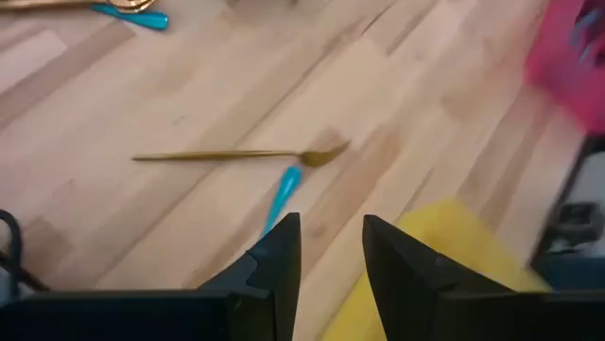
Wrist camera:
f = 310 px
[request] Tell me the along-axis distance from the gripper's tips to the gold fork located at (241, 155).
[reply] About 20.0 cm along the axis.
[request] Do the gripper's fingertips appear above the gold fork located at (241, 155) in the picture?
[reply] No.
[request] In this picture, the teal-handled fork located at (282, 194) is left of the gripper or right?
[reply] Left, that's it.
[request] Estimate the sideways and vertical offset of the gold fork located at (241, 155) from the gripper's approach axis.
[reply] It's 7.5 cm left and 3.3 cm down in the gripper's frame.
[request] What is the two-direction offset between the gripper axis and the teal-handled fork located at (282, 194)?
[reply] It's 3.5 cm left and 7.3 cm down.
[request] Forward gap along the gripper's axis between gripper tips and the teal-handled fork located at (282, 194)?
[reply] Estimated 19.3 cm.
